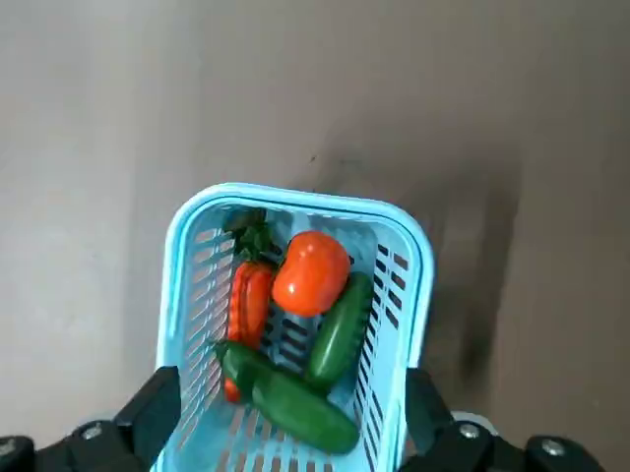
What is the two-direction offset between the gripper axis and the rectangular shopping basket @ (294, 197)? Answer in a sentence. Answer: The alignment correction needed for the rectangular shopping basket in the gripper frame is 0.7 centimetres left and 6.9 centimetres up.
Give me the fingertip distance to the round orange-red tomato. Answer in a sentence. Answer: The straight-line distance between the gripper tips and the round orange-red tomato is 20.4 centimetres.
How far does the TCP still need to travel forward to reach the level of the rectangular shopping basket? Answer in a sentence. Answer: Along where the gripper points, the separation between its tips and the rectangular shopping basket is 12.8 centimetres.
